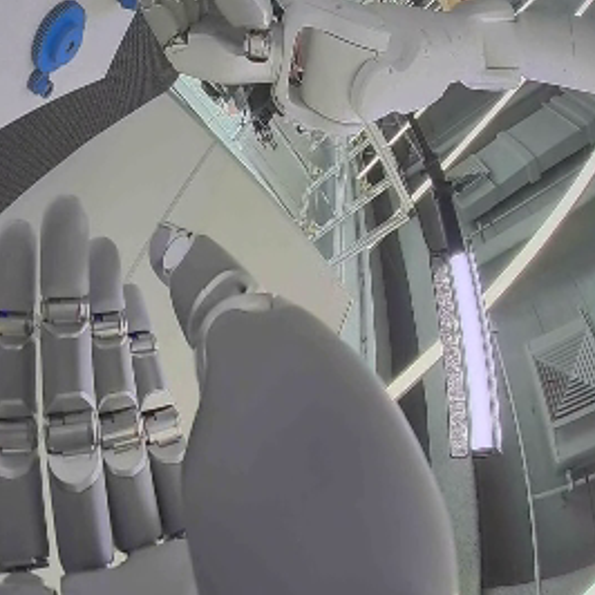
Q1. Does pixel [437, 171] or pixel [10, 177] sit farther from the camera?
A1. pixel [437, 171]

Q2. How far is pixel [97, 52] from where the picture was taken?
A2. 11.2 in

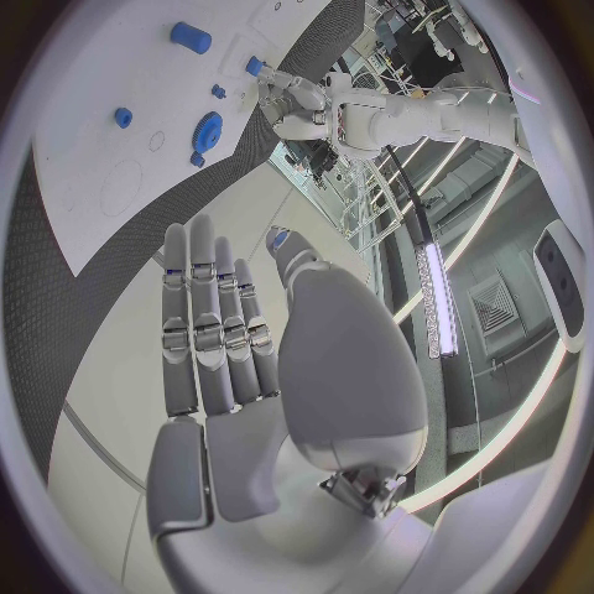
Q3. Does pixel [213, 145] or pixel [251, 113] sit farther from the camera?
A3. pixel [251, 113]

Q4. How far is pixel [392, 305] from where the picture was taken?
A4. 101.2 in

